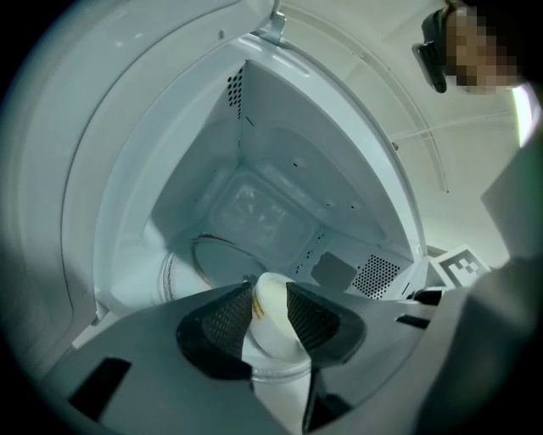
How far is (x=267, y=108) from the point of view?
78 mm

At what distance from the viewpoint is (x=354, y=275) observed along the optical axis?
0.194 m

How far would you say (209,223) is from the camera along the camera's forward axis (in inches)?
11.35

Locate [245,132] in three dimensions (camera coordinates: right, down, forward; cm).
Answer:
(-2.9, -10.0, 13.2)

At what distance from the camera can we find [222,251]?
0.745 ft

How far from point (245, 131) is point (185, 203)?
13.4 centimetres

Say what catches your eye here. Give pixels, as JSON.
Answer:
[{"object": "glass turntable", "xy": [223, 259]}, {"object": "container", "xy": [273, 327]}]

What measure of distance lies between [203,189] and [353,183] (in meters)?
0.233

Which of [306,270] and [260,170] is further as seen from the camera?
[306,270]

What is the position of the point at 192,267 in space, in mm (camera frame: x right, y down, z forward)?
(-96, 60, 138)

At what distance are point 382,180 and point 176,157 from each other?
139 millimetres

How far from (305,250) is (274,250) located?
0.091 meters

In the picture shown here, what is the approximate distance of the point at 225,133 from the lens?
0.355 ft

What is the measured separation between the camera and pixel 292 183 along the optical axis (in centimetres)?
26.3

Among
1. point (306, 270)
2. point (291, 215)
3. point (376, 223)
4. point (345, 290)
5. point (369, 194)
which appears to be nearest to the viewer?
point (369, 194)

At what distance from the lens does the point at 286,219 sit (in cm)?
34.5

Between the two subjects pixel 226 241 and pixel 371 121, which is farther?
pixel 226 241

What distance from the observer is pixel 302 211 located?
33.6 centimetres
